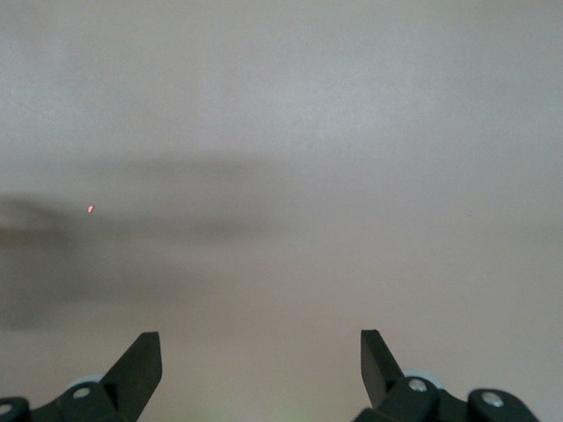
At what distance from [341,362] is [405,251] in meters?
0.25

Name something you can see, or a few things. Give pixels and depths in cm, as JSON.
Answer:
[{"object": "crumb", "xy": [91, 209], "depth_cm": 57.4}]

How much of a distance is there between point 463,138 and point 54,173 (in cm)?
68.1

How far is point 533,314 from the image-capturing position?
25.13 inches

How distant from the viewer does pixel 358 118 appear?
0.55 m

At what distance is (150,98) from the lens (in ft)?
1.76

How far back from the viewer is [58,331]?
2.051 feet

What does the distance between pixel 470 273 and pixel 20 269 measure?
0.81 m

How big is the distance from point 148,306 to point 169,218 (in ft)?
0.57

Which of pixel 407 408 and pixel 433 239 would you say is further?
pixel 433 239

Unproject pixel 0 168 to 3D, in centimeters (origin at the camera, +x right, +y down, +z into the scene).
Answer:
(-46.7, -7.3, 55.6)

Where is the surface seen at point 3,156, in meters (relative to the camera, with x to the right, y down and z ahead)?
(-0.457, -0.092, 0.551)

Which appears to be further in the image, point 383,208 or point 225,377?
point 225,377

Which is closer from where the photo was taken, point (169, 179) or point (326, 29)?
point (326, 29)

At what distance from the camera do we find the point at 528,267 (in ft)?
2.02

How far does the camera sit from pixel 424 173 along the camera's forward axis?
573 mm

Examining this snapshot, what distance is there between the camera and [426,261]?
610 mm

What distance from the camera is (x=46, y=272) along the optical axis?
598mm
